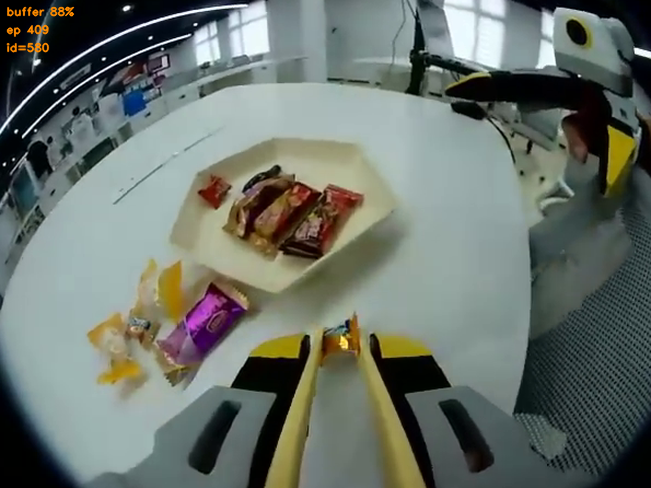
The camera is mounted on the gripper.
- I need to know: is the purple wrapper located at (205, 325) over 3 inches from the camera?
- yes
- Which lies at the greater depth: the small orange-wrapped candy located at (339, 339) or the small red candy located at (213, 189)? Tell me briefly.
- My answer is the small red candy.
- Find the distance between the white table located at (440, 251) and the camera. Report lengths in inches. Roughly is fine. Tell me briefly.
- It's 7 inches away.
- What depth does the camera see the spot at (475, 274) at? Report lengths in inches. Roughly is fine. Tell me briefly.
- It's 6 inches away.
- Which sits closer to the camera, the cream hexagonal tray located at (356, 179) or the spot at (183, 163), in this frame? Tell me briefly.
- The cream hexagonal tray located at (356, 179) sits closer.
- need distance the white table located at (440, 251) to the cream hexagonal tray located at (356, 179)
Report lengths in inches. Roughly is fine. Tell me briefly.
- Around 5 inches.
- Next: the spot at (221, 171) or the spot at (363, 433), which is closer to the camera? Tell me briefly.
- Closer: the spot at (363, 433)
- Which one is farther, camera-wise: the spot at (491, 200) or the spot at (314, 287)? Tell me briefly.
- The more distant is the spot at (491, 200).
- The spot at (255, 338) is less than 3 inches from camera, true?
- no
